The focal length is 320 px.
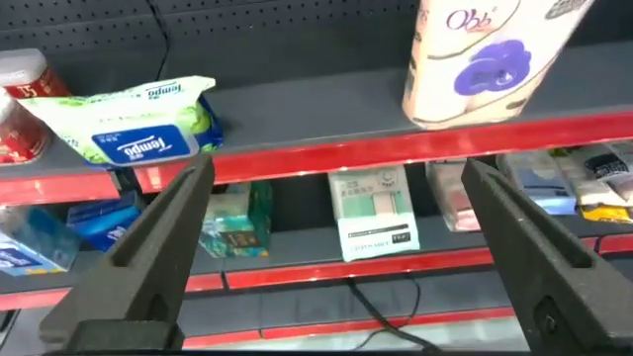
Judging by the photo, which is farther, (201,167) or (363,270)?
(363,270)

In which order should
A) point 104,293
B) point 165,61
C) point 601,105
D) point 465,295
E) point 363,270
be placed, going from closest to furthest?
point 104,293 → point 601,105 → point 165,61 → point 363,270 → point 465,295

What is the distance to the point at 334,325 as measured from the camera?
0.995 m

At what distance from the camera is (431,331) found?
1078 millimetres

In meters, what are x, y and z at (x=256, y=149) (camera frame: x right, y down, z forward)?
(-0.076, -0.041, 0.427)

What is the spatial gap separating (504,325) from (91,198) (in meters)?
1.211

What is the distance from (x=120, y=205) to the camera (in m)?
0.688

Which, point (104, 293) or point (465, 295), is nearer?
point (104, 293)

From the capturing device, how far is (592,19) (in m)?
0.518

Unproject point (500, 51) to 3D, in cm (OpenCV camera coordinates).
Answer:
(19.3, -13.4, 33.7)

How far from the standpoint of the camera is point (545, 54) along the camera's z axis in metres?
0.341

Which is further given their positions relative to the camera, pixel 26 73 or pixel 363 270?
pixel 363 270

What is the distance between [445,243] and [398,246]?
0.119m

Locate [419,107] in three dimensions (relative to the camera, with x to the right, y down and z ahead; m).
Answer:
(0.131, -0.093, 0.409)

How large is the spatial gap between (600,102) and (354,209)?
0.448m

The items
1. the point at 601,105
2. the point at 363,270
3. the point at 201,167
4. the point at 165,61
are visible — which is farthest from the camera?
the point at 363,270

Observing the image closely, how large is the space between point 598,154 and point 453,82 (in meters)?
0.687

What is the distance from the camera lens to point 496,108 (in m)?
0.402

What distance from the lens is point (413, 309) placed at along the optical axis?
1023mm

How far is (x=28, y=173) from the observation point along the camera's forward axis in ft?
1.382

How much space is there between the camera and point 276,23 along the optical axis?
57.9 cm

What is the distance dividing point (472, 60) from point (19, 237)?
2.736ft

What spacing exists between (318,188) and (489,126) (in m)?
0.494
